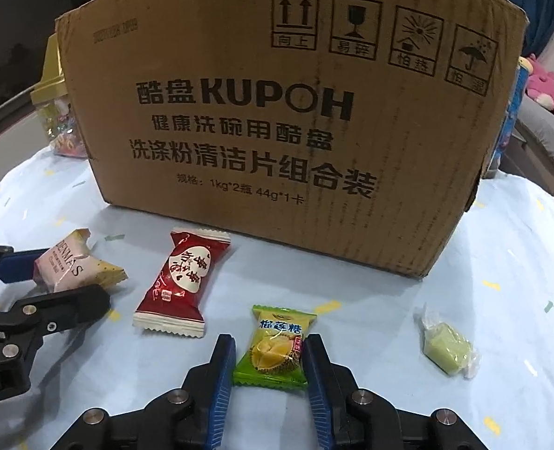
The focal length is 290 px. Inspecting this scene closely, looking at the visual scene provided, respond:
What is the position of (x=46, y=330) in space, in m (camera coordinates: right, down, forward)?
(-0.102, 0.042, 0.090)

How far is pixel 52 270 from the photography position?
0.116 m

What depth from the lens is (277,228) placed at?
0.521 feet

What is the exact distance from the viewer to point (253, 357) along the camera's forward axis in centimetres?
10.4

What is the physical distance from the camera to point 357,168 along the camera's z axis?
11.9 centimetres

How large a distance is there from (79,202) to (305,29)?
0.222 metres

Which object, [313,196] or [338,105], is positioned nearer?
[338,105]

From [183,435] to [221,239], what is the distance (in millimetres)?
110

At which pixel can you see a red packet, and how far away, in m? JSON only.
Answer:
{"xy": [181, 289], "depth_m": 0.125}

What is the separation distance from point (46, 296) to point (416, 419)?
155 millimetres

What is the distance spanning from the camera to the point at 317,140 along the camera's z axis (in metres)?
0.117

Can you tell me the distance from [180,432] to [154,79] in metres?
0.142

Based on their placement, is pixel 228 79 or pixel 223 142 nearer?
pixel 228 79

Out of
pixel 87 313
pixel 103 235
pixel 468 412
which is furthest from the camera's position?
pixel 103 235

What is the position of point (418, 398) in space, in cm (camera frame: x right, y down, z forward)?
(6.5, 7.6, 10.0)

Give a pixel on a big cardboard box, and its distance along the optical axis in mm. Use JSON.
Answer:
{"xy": [288, 131], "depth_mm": 118}

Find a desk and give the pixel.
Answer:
[521,271]

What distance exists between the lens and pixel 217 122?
0.408 ft

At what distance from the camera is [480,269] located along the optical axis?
0.158 metres

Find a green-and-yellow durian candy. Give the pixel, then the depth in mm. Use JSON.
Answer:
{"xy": [274, 350], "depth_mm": 102}

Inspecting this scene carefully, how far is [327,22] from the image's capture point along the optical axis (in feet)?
0.269
